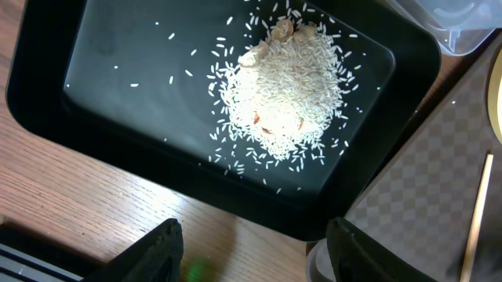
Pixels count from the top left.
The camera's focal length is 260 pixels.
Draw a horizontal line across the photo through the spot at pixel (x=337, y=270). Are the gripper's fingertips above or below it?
above
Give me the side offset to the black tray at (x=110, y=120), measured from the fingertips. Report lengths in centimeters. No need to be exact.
12 to the left
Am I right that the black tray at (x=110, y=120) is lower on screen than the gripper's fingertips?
no
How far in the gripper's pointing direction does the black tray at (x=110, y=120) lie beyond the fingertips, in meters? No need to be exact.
0.14
